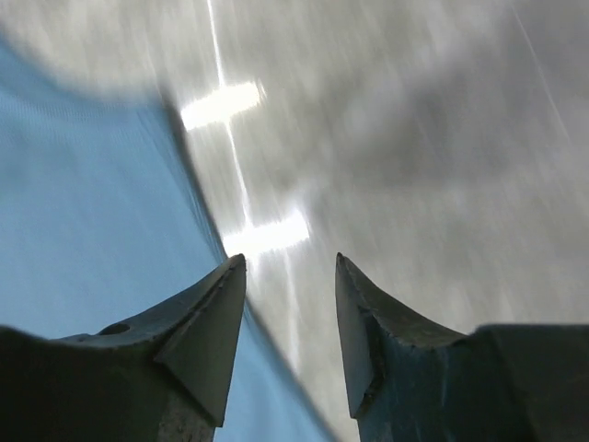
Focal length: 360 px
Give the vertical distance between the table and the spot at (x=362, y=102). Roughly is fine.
Its height is 0.00 metres.
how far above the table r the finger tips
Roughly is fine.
The tips are 0.04 metres up.
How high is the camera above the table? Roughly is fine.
The camera is at 0.17 metres.
